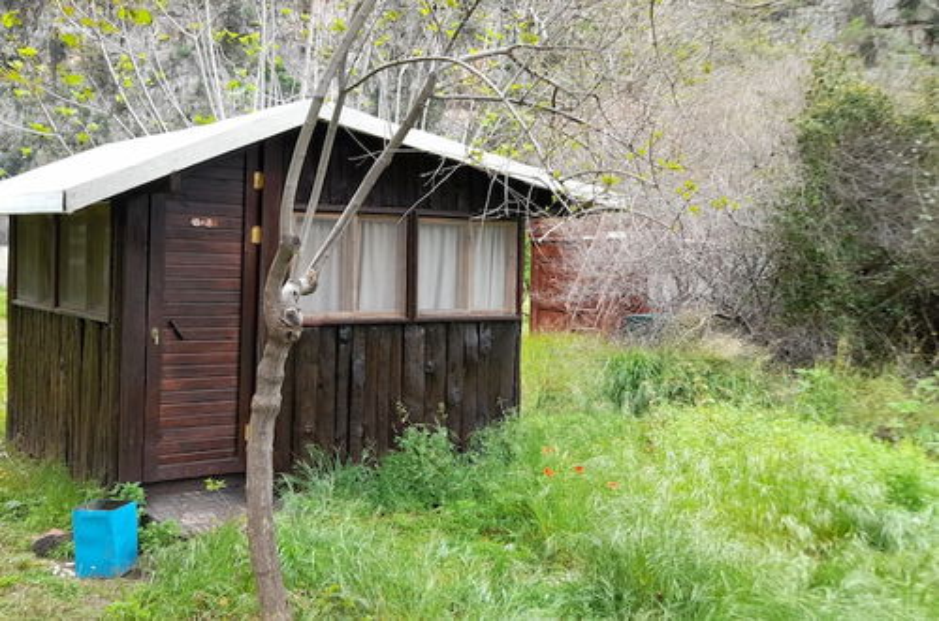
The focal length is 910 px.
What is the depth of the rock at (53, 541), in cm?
521.5
